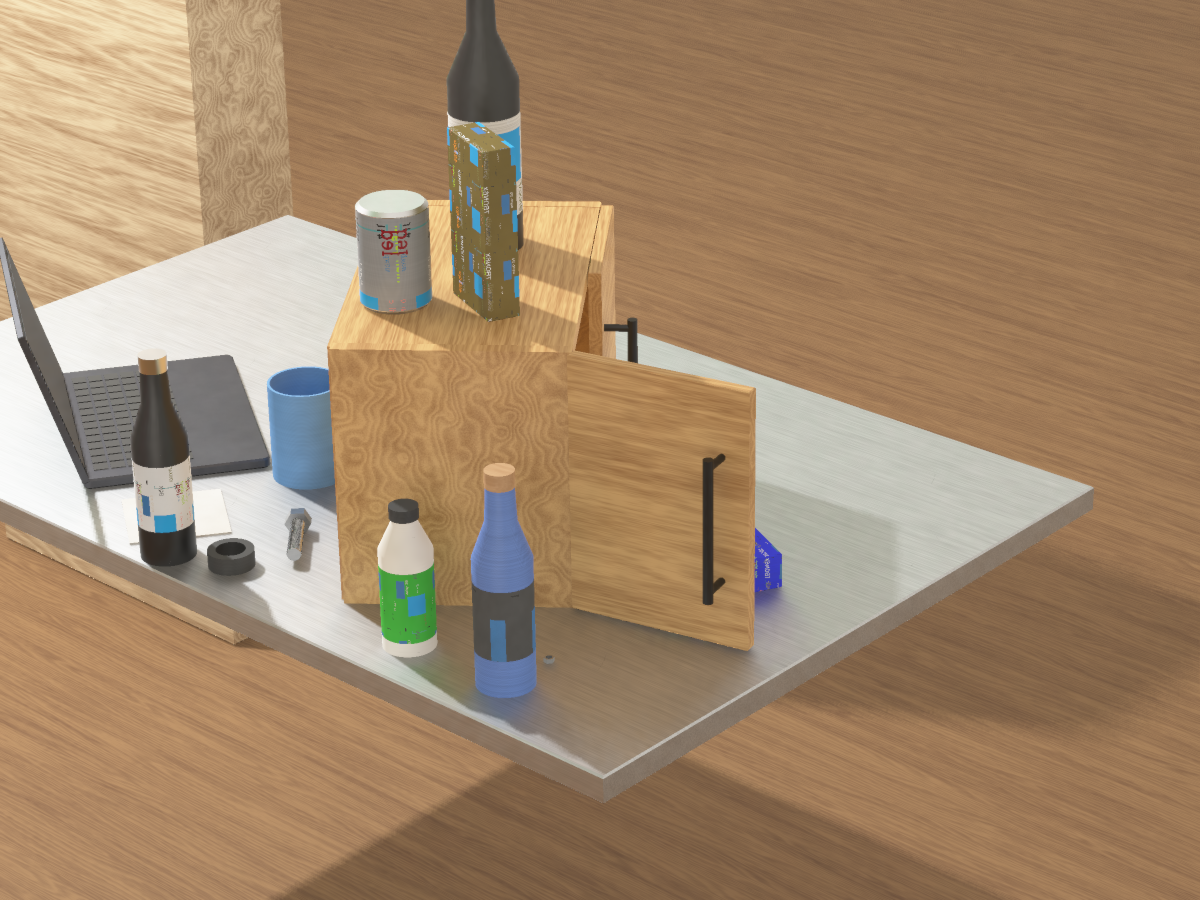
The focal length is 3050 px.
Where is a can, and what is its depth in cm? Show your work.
Position in the image: (393, 251)
Edge pixels: (391, 190), (396, 313)
Size in pixels = √((396 − 391)² + (313 − 190)²) = 123 px
Physical size ≈ 12.4 cm
Depth = focal length × physical size ÷ size in pixels = 3050 × 12.4 ÷ 123 = 307.5 cm
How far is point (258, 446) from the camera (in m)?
3.451
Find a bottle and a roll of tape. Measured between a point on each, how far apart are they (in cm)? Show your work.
Bottle: pixel (503, 593), depth ≈ 290.2 cm
Roll of tape: pixel (231, 556), depth ≈ 319.0 cm
Offset across the image ≈ 29.5 cm
Depth offset = 319.0 − 290.2 = 28.8 cm
Distance = √(offset across the image² + depth offset²) = √(29.5² + 28.8²) = 41.2 cm
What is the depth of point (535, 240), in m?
3.270
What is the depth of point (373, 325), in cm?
306.5
